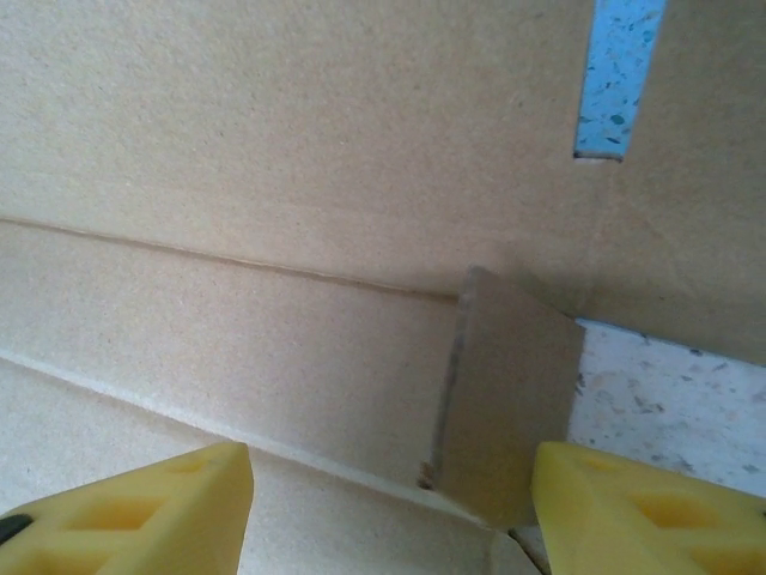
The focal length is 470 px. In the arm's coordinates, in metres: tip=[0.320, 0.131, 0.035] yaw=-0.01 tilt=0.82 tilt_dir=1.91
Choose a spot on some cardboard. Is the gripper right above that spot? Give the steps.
Cardboard: pixel (515, 359)
Where the gripper would land: (425, 460)
Offset right in the picture ~ 0.026 m
Offset up in the picture ~ 0.019 m
Picture right, in the arm's axes = (cos(yaw), sin(yaw)) = (cos(-0.01), sin(-0.01)) = (1.000, -0.010)
Picture up, in the arm's axes = (-sin(yaw), cos(yaw)) = (0.010, 1.000)
Move = offset right * picture right + offset up * picture up = 0.026 * (1.000, -0.010) + 0.019 * (0.010, 1.000) = (0.026, 0.019) m
Goal = tip + move = (0.320, 0.131) + (0.026, 0.019) = (0.346, 0.150) m
Length of the move = sqrt(0.026**2 + 0.019**2) = 0.032 m
Lined up (within 0.02 m)? 0.032 >= 0.02, so no
